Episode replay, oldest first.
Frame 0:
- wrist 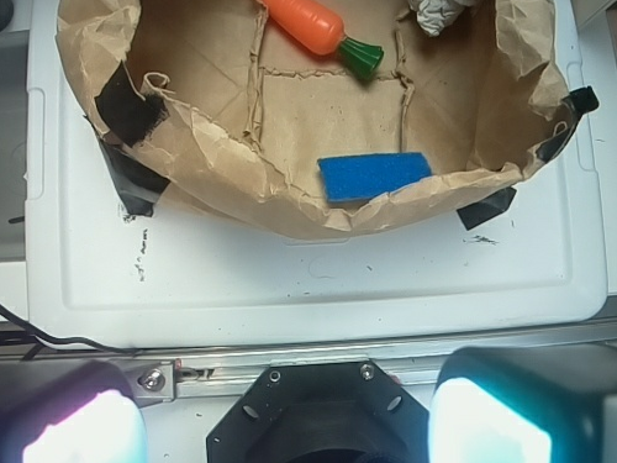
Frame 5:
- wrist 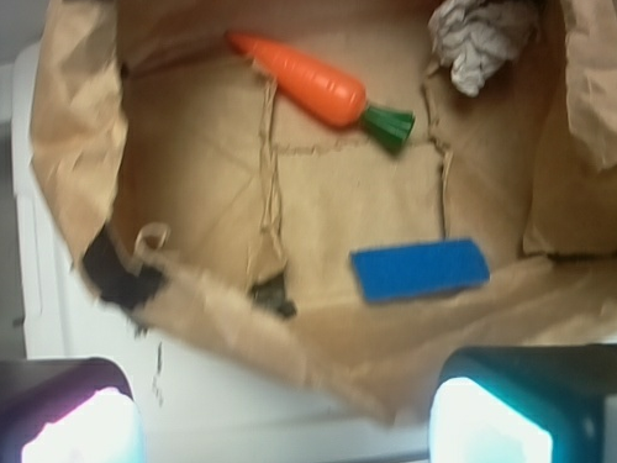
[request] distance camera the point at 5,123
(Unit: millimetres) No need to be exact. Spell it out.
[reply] two hundred sixty-four millimetres
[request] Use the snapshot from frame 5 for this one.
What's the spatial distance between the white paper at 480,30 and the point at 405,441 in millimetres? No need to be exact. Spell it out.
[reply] two hundred thirty-six millimetres
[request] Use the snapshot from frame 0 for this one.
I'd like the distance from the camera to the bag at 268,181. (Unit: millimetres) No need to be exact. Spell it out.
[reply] one hundred sixty-three millimetres
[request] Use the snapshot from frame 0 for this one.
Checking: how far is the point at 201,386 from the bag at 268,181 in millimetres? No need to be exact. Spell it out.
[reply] one hundred seventy-four millimetres
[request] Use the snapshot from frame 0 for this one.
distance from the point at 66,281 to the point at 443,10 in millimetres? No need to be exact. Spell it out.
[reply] three hundred thirteen millimetres
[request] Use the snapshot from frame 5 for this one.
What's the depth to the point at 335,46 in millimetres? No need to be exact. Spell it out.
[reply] two hundred sixty-seven millimetres
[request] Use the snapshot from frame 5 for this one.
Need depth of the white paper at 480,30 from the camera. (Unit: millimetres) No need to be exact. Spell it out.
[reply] two hundred twenty-three millimetres
